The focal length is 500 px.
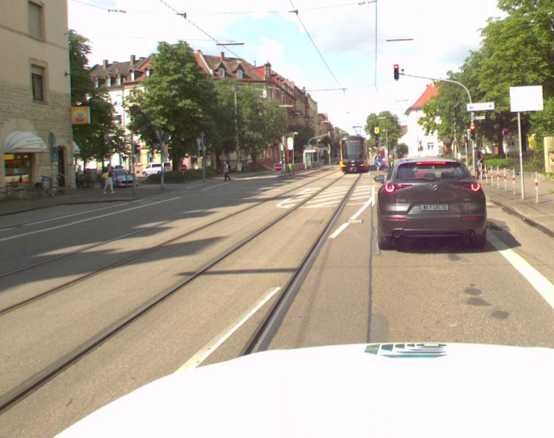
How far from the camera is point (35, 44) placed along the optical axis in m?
30.5

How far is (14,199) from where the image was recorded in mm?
29054

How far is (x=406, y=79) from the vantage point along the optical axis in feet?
95.6

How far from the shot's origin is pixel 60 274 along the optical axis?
27.7 feet

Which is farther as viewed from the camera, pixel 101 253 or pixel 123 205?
pixel 123 205

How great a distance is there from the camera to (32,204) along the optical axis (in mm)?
25987

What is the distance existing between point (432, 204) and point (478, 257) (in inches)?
42.2

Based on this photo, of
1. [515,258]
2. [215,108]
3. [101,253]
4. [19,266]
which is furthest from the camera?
[215,108]

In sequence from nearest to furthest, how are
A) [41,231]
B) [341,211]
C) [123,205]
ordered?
[341,211] < [41,231] < [123,205]

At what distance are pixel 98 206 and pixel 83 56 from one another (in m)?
29.9

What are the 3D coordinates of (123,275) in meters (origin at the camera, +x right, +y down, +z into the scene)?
(-2.00, 0.72, 7.93)

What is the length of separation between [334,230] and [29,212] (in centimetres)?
1669

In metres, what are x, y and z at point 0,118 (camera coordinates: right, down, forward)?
(-12.92, -5.11, 28.12)

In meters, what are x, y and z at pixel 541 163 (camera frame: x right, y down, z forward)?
(12.84, -2.49, 21.99)

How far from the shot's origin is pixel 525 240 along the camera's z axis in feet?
27.2

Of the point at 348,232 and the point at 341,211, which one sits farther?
the point at 341,211

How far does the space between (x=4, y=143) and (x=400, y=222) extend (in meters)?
25.8

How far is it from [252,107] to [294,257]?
6461 cm

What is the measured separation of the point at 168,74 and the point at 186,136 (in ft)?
19.7

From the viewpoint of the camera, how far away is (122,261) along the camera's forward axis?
30.0 ft

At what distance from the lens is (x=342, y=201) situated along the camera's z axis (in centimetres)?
1745

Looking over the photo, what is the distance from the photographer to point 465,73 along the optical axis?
41234 millimetres

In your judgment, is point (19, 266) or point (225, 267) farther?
point (19, 266)
